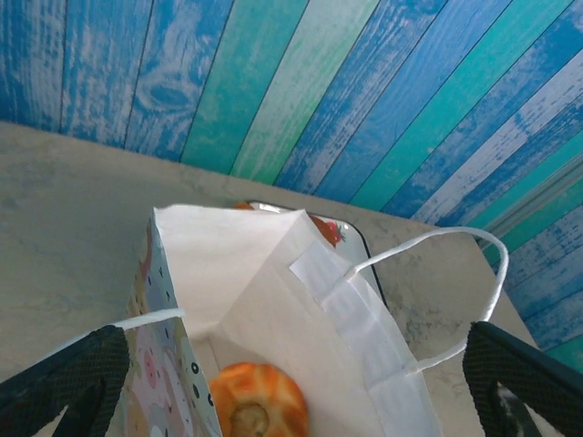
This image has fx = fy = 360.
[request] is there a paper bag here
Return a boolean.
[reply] true
